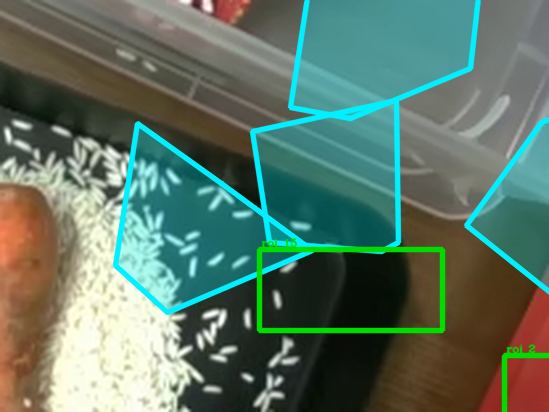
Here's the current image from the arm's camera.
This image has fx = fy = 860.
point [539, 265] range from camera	323 millimeters
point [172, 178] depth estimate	294 millimeters
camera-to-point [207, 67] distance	289 millimeters
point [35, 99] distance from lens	285 millimeters
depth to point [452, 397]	318 millimeters
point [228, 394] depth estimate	299 millimeters
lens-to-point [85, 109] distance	288 millimeters
